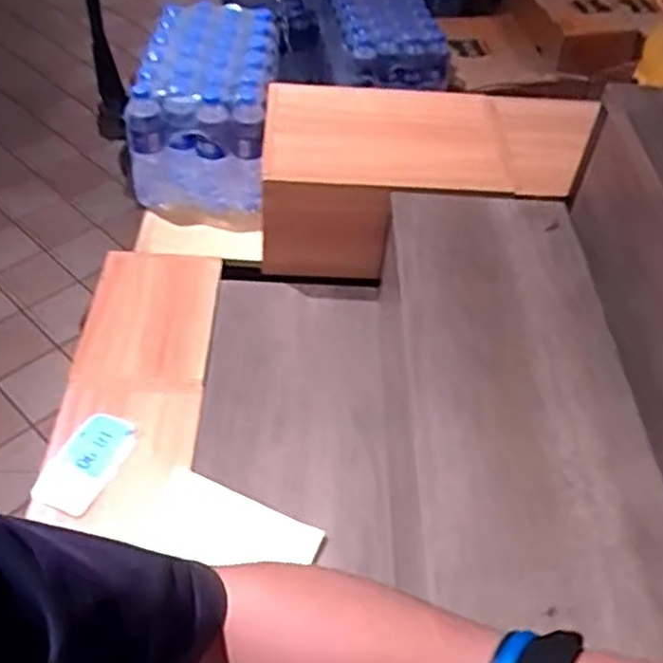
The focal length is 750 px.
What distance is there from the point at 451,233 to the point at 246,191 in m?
0.519

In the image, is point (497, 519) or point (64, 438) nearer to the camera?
point (497, 519)

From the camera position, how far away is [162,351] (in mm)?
1233

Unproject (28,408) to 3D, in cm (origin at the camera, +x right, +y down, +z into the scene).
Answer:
(-84.3, 21.4, 207.1)

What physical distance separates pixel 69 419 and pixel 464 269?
2.016ft

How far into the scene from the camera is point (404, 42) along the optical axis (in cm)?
181.1

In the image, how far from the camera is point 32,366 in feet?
6.986

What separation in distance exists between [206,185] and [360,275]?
14.05 inches

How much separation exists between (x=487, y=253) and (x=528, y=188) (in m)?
0.204

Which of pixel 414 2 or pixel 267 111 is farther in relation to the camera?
pixel 414 2

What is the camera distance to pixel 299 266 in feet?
4.363

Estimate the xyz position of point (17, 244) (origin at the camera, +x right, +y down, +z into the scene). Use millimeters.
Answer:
(-1112, -309, 2631)

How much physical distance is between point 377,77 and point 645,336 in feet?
3.872

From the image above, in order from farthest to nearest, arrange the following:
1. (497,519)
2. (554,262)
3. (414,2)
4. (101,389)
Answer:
(414,2), (101,389), (554,262), (497,519)

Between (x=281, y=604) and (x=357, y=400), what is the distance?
0.711 m

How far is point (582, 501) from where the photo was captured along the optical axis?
2.621ft

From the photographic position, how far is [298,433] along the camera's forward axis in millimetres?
1067

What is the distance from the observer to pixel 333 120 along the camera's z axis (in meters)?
1.248

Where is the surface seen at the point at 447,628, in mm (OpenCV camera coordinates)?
(55, 140, 354)

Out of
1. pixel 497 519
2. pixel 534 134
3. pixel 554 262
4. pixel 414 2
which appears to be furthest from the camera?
pixel 414 2

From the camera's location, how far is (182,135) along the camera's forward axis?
4.351 ft

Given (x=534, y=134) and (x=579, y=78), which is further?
(x=579, y=78)

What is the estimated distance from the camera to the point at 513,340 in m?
0.941
